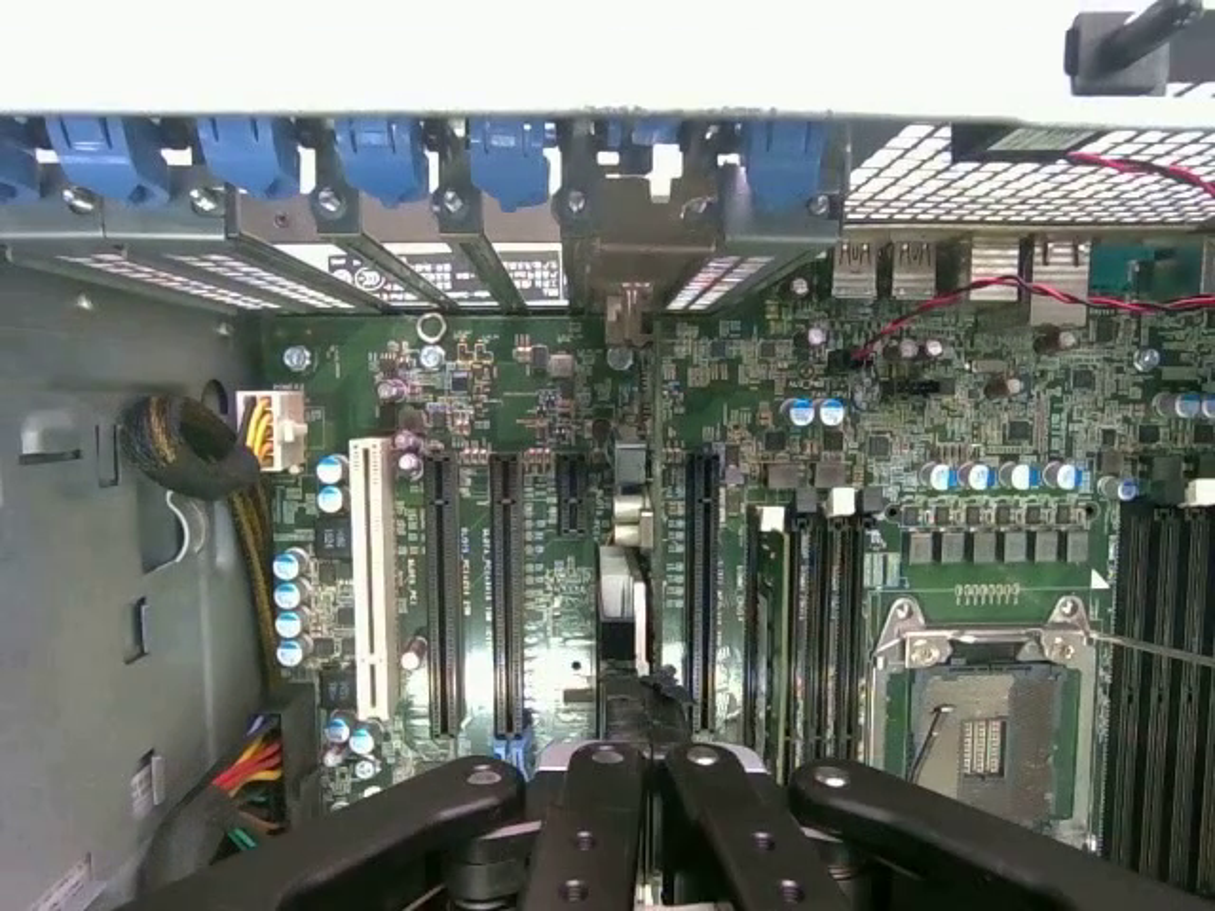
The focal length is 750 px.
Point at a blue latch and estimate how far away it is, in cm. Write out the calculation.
Pixel: (513, 162)
Opposite edges: (471, 166), (547, 161)
Apparent span = √((547 − 471)² + (166 − 161)²) = 76 px
Actual span ≈ 1.1 cm
Distance = focal length × actual span ÷ apparent span = 750 × 1.1 ÷ 76 = 10.9 cm
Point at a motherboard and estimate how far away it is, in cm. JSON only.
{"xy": [572, 494], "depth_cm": 23.4}
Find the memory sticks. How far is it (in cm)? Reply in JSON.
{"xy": [779, 636], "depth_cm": 23.9}
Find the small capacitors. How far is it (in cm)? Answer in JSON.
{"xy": [291, 600], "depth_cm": 22.7}
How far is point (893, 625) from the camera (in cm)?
24.1
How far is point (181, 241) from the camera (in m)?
0.124
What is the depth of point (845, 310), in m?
0.231
